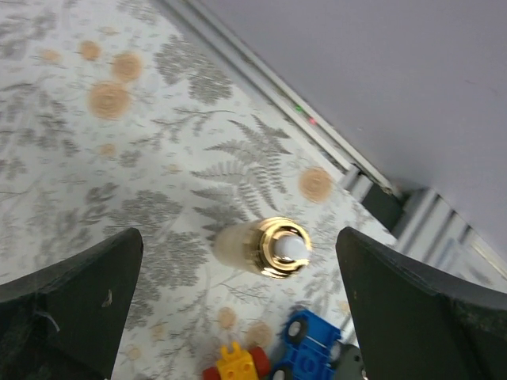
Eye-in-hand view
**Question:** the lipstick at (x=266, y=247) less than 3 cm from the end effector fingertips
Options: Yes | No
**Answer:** No

